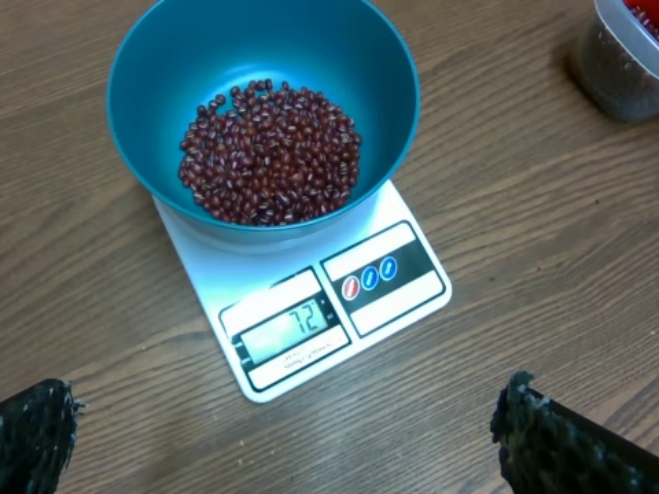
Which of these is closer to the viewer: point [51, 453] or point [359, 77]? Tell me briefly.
Between point [51, 453] and point [359, 77], the one that comes first in depth is point [51, 453].

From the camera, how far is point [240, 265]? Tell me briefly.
Seen from the camera, point [240, 265] lies at a depth of 28.6 centimetres.

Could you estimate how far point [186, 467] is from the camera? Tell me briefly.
The z-distance from the camera to point [186, 467] is 26.3 centimetres.

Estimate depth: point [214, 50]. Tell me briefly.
Looking through the camera, point [214, 50] is about 29.1 centimetres away.

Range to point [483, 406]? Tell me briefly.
The camera sees point [483, 406] at a depth of 29.6 centimetres.

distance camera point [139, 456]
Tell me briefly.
The camera is separated from point [139, 456] by 26.2 centimetres.

